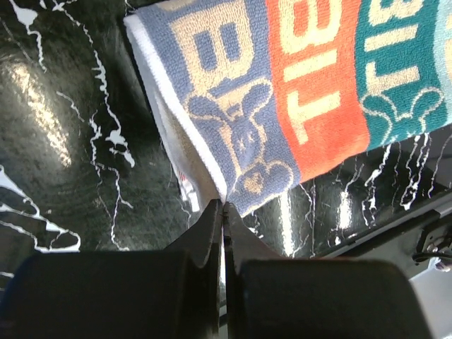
Operator: If the gripper were to line up with the towel located at 267,91, would it shift left or right?
Robot: right
Operator: Quick check: fingertips to the towel located at 267,91, along the approach axis, how far? Give it in cm. A rough figure will do. Number only.
Robot: 6
